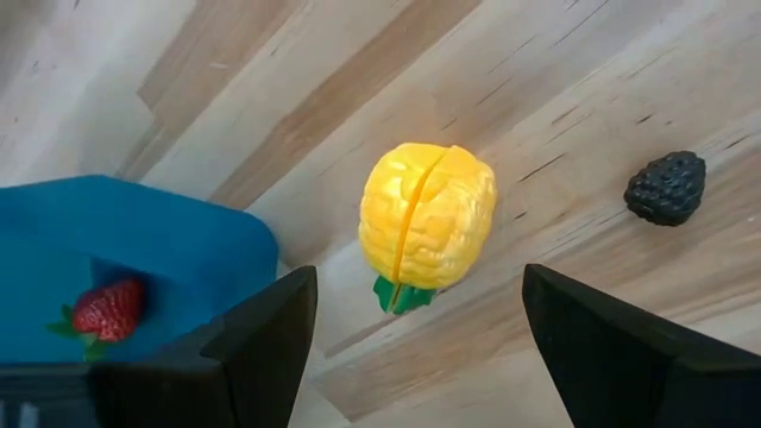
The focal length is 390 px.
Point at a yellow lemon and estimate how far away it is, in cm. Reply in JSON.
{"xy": [429, 214], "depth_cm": 12.3}
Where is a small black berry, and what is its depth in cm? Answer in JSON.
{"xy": [666, 188], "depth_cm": 13.3}
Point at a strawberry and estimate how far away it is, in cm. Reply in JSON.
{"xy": [107, 306], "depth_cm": 19.4}
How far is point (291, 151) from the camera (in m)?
0.171
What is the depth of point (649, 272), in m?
0.164
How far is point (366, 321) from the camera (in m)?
0.203
